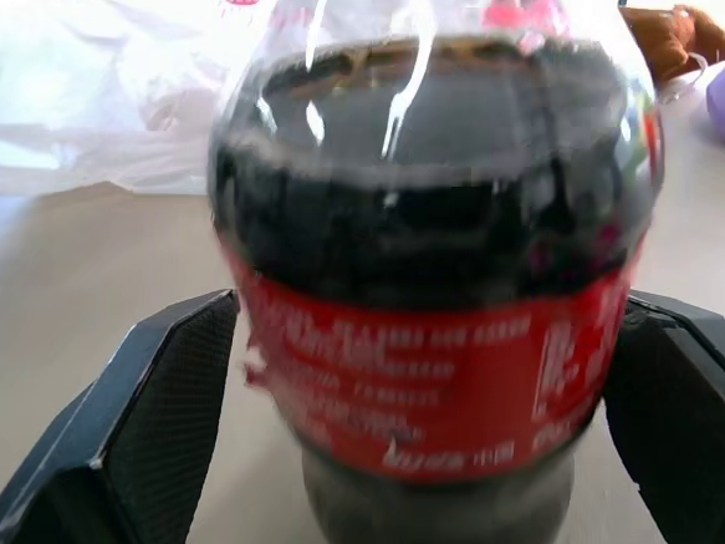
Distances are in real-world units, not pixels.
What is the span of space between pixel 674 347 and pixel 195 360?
0.230ft

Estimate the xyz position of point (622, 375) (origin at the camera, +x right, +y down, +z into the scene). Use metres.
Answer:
(0.042, 0.017, 0.078)

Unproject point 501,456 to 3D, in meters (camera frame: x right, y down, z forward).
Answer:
(0.018, 0.024, 0.064)

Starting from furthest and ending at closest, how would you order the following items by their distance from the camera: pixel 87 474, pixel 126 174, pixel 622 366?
pixel 126 174
pixel 622 366
pixel 87 474

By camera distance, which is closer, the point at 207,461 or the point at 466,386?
the point at 466,386

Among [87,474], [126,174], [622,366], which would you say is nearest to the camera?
[87,474]

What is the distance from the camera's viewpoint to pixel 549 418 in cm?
6.5

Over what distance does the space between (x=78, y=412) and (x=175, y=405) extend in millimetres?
12

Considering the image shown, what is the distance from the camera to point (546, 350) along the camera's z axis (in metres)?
0.061

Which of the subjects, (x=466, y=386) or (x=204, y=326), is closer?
(x=466, y=386)

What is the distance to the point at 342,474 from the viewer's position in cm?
7.3

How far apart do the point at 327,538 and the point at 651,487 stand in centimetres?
5.4

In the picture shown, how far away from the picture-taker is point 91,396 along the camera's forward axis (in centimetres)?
6.4

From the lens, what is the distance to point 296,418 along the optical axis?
7.2 centimetres

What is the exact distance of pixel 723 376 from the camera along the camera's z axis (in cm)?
6.2

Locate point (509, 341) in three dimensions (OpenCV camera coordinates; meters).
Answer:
(0.017, 0.008, 0.056)

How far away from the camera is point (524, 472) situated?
0.069 m

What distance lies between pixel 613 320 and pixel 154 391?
6.5 cm

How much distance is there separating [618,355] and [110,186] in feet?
0.894

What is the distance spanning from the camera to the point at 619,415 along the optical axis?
0.080 m

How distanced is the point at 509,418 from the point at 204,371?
0.048 m

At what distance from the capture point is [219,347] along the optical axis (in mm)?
89

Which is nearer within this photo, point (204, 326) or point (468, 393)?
point (468, 393)
